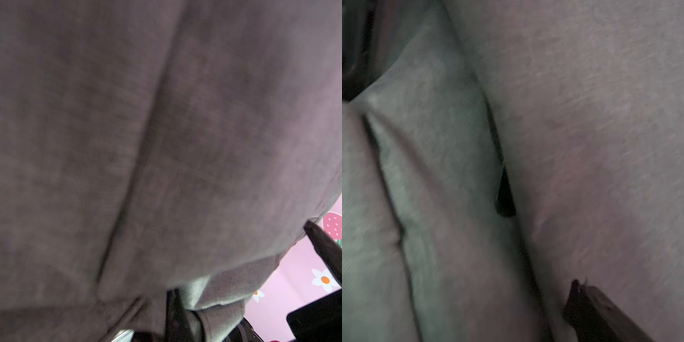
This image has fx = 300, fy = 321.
Operator: What is the depth value of the point at column 545, row 86?
A) 17.7 cm B) 10.7 cm C) 29.2 cm D) 6.5 cm
Robot: B)
Operator: Relative to the point at column 618, row 321, how far back does the point at column 556, row 55 sit?
A) 7.9 cm B) 2.1 cm C) 4.0 cm
Robot: B)
Operator: From the camera, how far is the point at column 583, row 14?
A) 48.1 cm B) 11.9 cm C) 97.0 cm D) 23.9 cm
Robot: B)
Operator: what's the real distance the point at column 618, row 321 to the point at column 628, row 133
A) 1.9 cm B) 4.5 cm C) 2.9 cm D) 6.9 cm
Robot: D)
